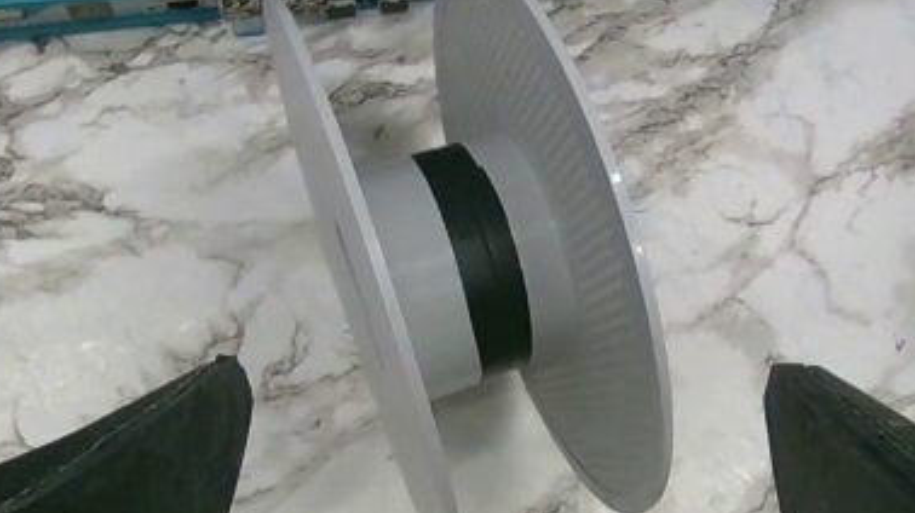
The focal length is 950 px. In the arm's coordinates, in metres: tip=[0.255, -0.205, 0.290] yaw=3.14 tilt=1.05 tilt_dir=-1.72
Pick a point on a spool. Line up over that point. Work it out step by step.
Spool: at (485, 257)
Going straight down, the gripper lands at: (442, 401)
Error right in the image ~ 0.019 m
Error up in the image ~ 0.045 m
Image right, in the arm's axes = (cos(yaw), sin(yaw)) = (cos(3.14), sin(3.14)) = (-1.000, 0.002)
Image up, in the arm's axes = (-sin(yaw), cos(yaw)) = (-0.002, -1.000)
Move = error right * image right + error up * image up = 0.019 * (-1.000, 0.002) + 0.045 * (-0.002, -1.000) = (-0.019, -0.045) m
New position = tip + move = (0.255, -0.205) + (-0.019, -0.045) = (0.236, -0.250) m
Distance to move = sqrt((-0.019)**2 + (-0.045)**2) = 0.049 m
Lined up before moving (within 0.02 m)? 0.049 >= 0.02, so no
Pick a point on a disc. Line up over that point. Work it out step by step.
Disc: at (507, 71)
Going straight down, the gripper lands at: (442, 401)
Error right in the image ~ 0.024 m
Error up in the image ~ 0.101 m
Image right, in the arm's axes = (cos(yaw), sin(yaw)) = (cos(3.14), sin(3.14)) = (-1.000, 0.002)
Image up, in the arm's axes = (-sin(yaw), cos(yaw)) = (-0.002, -1.000)
Move = error right * image right + error up * image up = 0.024 * (-1.000, 0.002) + 0.101 * (-0.002, -1.000) = (-0.024, -0.101) m
New position = tip + move = (0.255, -0.205) + (-0.024, -0.101) = (0.231, -0.306) m
Distance to move = sqrt((-0.024)**2 + (-0.101)**2) = 0.104 m
Lined up before moving (within 0.02 m)? 0.104 >= 0.02, so no
